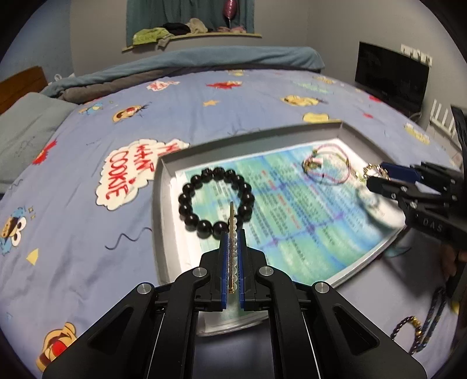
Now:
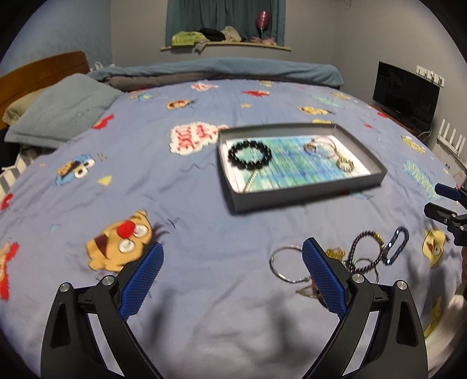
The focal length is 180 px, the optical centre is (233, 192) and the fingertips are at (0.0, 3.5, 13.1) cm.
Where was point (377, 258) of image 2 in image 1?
[410, 350]
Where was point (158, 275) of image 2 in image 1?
out of view
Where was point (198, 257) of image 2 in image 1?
out of view
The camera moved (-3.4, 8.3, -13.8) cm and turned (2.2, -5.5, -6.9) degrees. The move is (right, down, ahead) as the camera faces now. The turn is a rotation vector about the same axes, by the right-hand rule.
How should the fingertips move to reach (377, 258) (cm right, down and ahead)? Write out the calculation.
Match in image 1: (410, 350)
Lens distortion: too large to triangulate
Depth: about 16.1 cm
Right of the camera: about 18.1 cm
Down from the camera: about 8.3 cm
Offset = (right, down, depth) - fingertips = (18.1, 8.3, 16.1) - (0.0, 3.5, 13.1) = (18.1, 4.8, 3.0) cm
If I closed now, would that point be between the fingertips? no
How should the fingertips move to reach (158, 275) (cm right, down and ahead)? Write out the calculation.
Match in image 1: out of view, so can't triangulate
Depth: about 15.6 cm
Right of the camera: about -7.5 cm
Down from the camera: about 8.3 cm
Offset = (right, down, depth) - fingertips = (-7.5, 8.3, 15.6) - (0.0, 3.5, 13.1) = (-7.5, 4.8, 2.5) cm
If I closed now, would that point be between the fingertips? no
